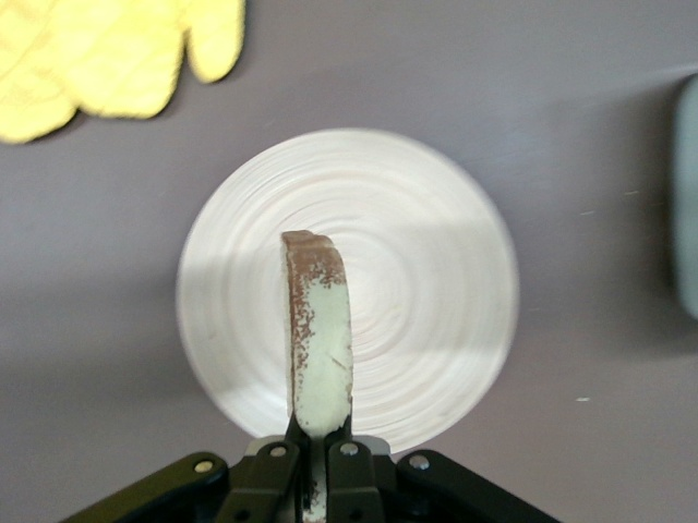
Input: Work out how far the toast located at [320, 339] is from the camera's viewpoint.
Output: about 4.8 inches
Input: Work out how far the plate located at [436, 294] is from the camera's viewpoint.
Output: about 15.7 inches
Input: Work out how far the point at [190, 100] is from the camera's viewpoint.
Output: about 15.2 inches
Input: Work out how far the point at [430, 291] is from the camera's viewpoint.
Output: about 15.7 inches
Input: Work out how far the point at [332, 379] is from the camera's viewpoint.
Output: about 4.9 inches
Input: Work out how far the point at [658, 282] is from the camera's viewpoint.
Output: about 16.9 inches
